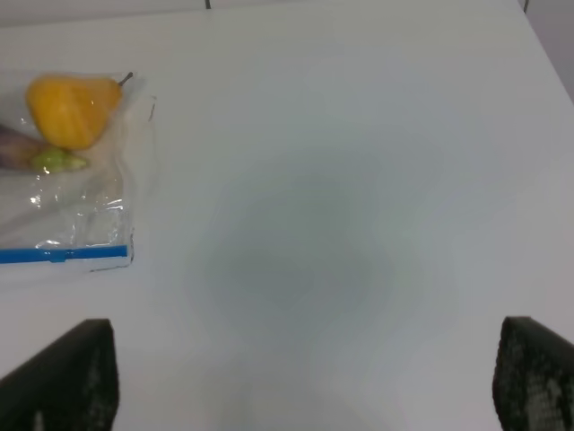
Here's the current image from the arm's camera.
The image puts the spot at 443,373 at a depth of 389 millimetres.
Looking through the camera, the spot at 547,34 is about 718 millimetres away.
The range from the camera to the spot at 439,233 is 468 millimetres.
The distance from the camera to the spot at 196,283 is 449 millimetres.
